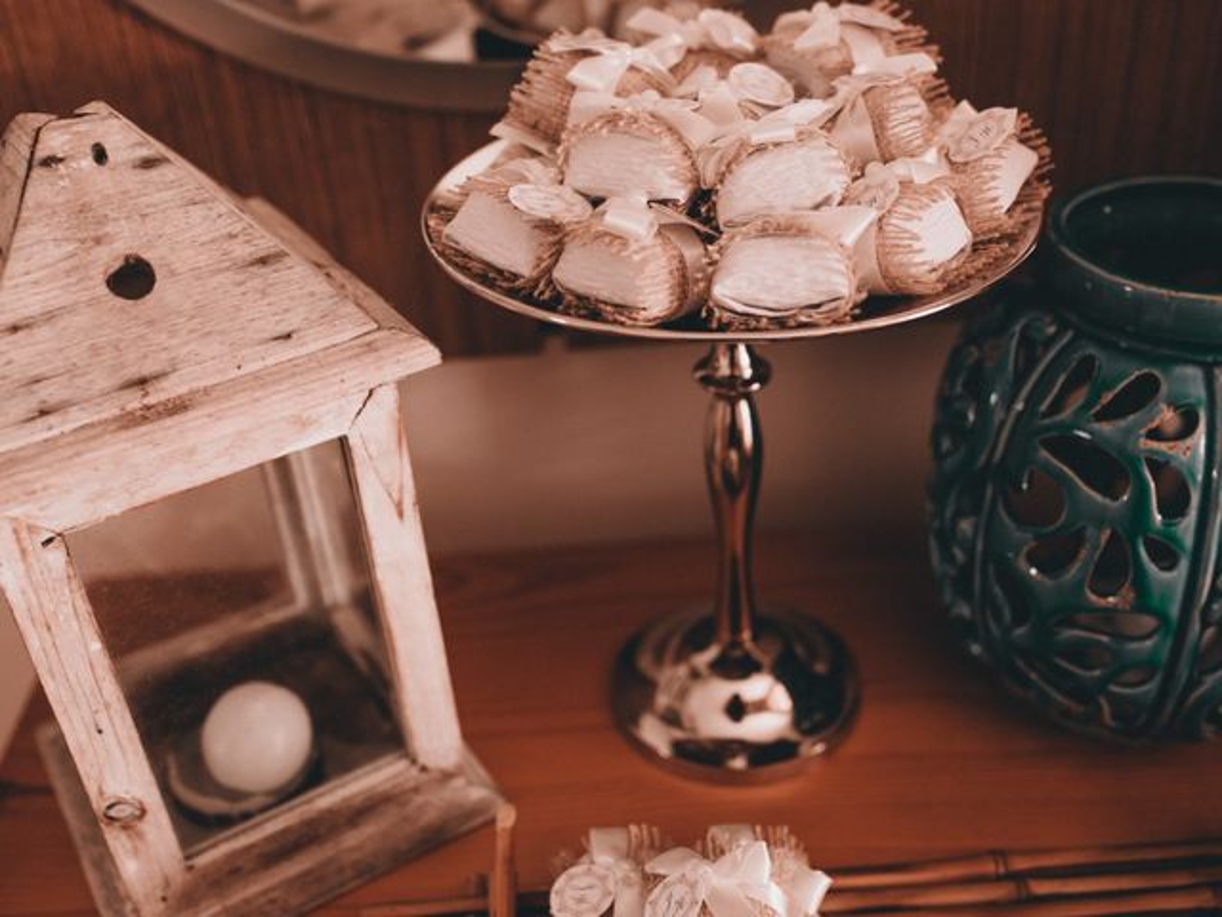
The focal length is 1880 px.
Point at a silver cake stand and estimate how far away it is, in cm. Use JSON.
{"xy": [728, 646], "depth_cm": 87.4}
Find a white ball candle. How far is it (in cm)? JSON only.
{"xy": [256, 738], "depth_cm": 79.2}
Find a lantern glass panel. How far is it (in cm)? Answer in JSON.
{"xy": [239, 633], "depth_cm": 77.9}
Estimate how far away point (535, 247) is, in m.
0.71
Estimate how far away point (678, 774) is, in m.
0.85
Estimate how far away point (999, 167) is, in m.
0.72
